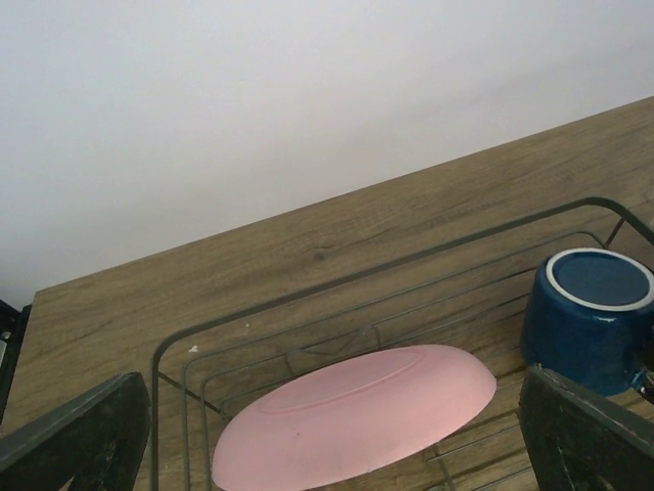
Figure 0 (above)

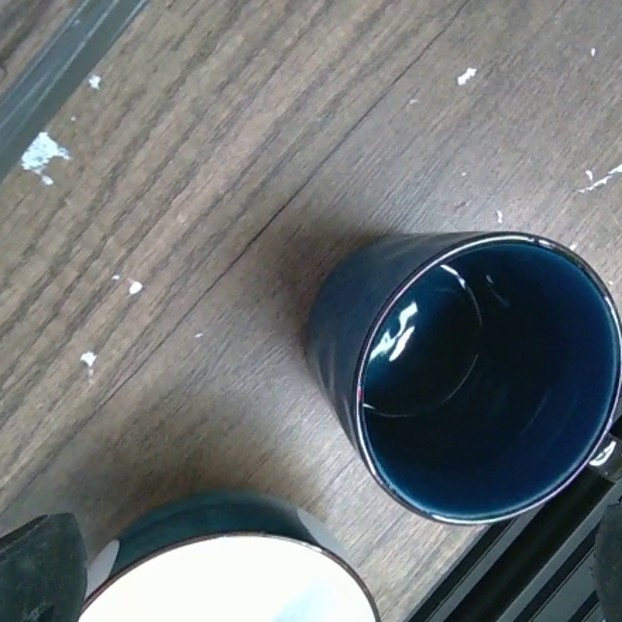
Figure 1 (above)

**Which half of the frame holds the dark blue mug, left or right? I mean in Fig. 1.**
right

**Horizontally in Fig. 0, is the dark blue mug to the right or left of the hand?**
right

